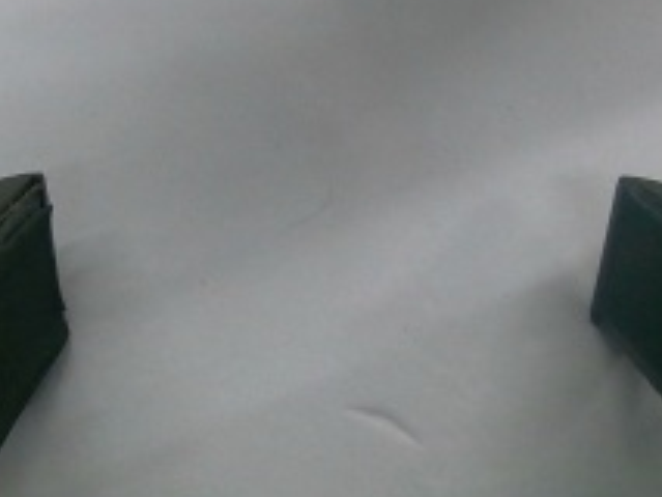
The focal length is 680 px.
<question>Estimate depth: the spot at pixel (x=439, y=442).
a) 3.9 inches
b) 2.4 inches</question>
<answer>a) 3.9 inches</answer>
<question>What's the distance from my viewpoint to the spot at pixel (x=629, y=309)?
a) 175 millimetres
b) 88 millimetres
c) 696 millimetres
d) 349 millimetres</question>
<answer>b) 88 millimetres</answer>
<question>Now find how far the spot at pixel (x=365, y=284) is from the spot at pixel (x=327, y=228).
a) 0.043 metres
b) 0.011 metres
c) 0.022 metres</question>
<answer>b) 0.011 metres</answer>
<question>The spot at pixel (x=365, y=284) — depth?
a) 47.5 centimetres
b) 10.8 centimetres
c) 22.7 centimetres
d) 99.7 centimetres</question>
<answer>b) 10.8 centimetres</answer>
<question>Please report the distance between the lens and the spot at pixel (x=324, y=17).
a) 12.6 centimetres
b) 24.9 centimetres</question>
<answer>a) 12.6 centimetres</answer>
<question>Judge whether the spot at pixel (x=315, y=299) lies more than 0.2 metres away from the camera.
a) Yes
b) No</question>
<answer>b) No</answer>
